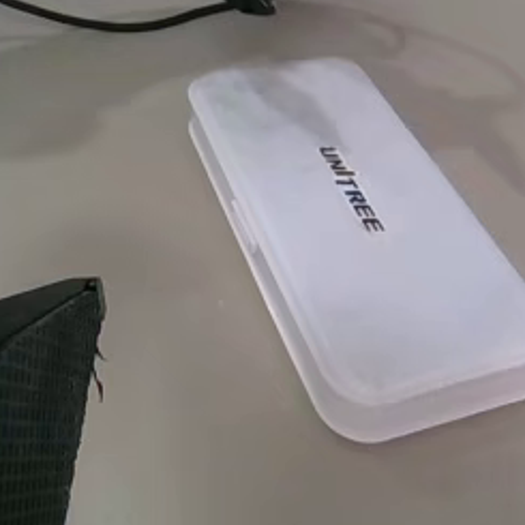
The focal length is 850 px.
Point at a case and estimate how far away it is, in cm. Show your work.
Location: (369, 243)
Edges: (258, 286), (457, 194)
Size in the image = √((457 − 258)² + (286 − 194)²) = 219 px
Physical size ≈ 9.4 cm
Distance = focal length × physical size ÷ size in the image = 850 × 9.4 ÷ 219 = 36.5 cm
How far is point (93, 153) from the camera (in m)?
0.400
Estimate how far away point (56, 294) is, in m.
0.093
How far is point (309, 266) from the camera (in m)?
0.319
